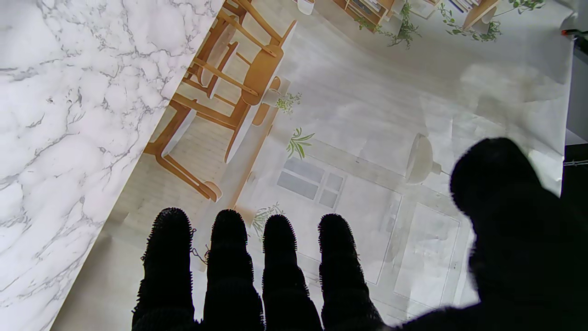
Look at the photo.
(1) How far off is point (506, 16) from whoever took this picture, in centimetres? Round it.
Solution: about 86 cm
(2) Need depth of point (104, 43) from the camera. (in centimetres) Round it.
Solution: about 24 cm
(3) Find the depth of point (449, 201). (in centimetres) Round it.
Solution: about 64 cm
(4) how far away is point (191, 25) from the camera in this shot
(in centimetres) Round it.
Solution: about 39 cm
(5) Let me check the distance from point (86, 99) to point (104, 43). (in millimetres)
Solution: about 59 mm
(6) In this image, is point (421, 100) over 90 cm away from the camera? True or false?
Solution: false
